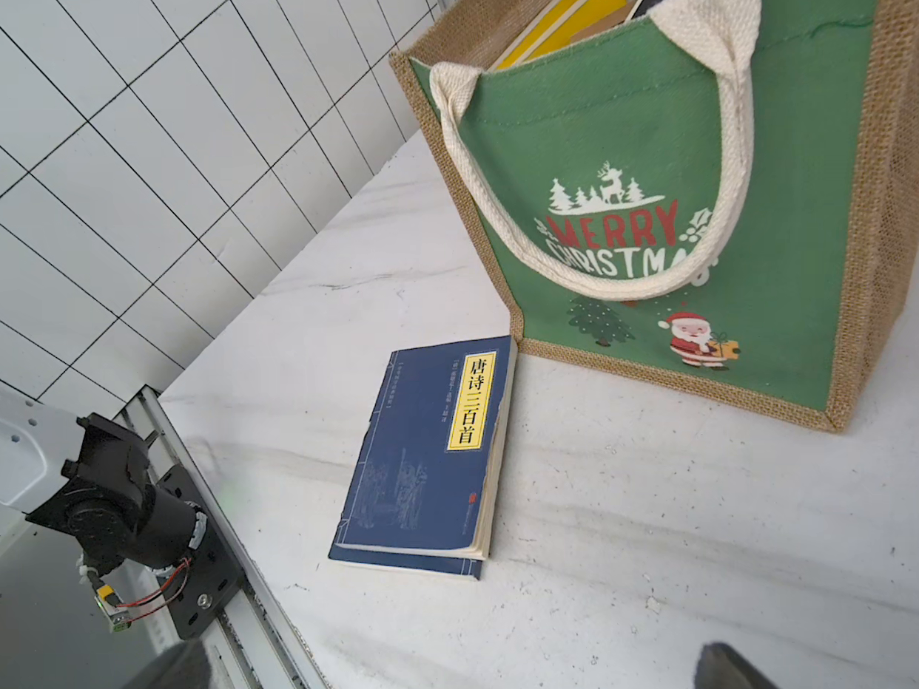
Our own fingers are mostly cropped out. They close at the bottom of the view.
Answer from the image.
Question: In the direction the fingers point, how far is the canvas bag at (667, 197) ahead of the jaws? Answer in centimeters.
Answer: 20.0

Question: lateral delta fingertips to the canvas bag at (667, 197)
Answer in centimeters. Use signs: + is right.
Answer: 10.7

